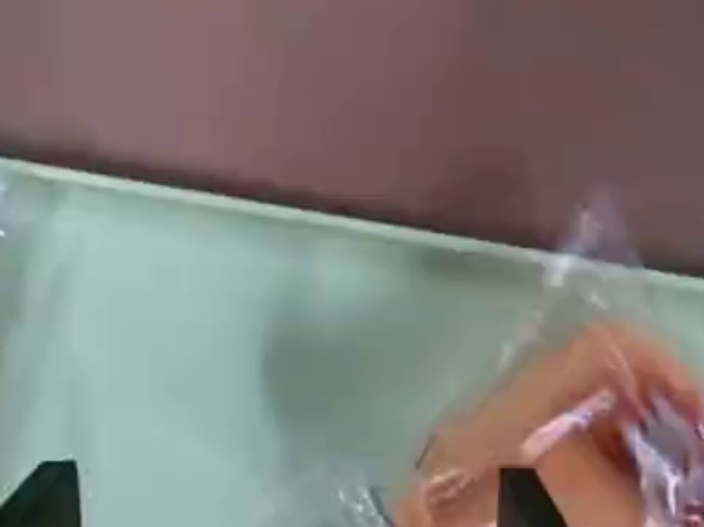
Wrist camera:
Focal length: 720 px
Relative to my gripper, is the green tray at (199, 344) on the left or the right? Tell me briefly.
Going by the photo, left.
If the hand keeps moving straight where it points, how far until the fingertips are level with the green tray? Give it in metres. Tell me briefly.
About 0.048 m along the axis.
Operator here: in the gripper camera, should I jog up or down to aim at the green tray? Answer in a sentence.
It has to go up to point at the green tray.
